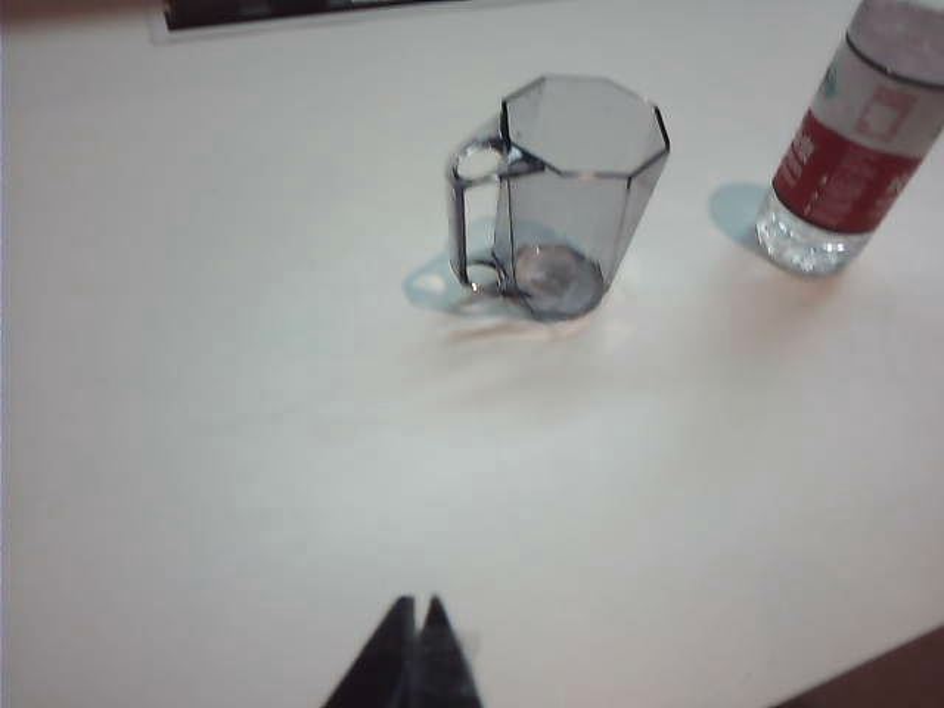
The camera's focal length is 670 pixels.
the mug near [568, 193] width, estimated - 3.8 inches
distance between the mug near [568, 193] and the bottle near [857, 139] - 6.4 inches
